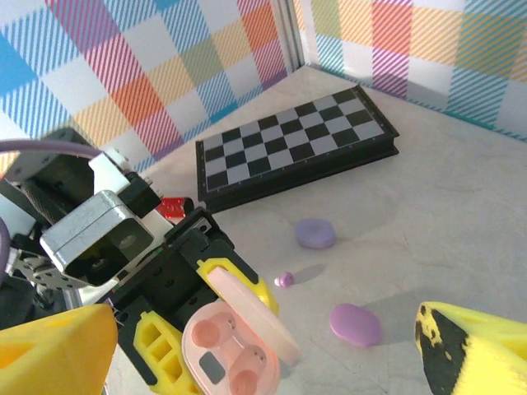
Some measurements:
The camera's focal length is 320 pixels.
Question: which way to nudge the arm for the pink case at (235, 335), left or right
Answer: left

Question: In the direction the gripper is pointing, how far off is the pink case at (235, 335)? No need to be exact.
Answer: 5 cm

